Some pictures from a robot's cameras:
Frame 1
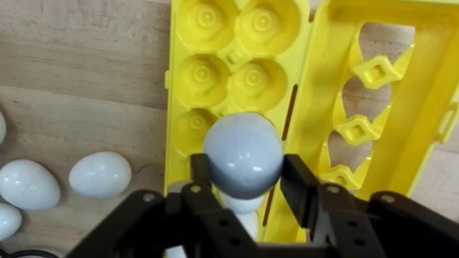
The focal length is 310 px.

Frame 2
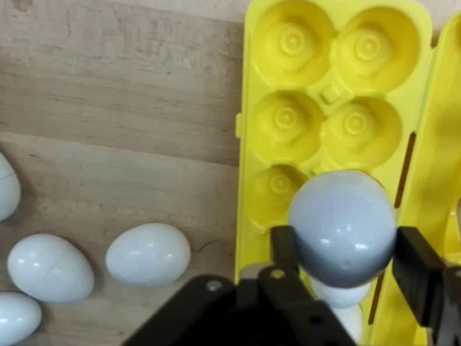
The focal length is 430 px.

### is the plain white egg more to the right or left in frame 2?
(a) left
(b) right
a

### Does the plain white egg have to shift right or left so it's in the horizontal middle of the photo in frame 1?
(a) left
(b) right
b

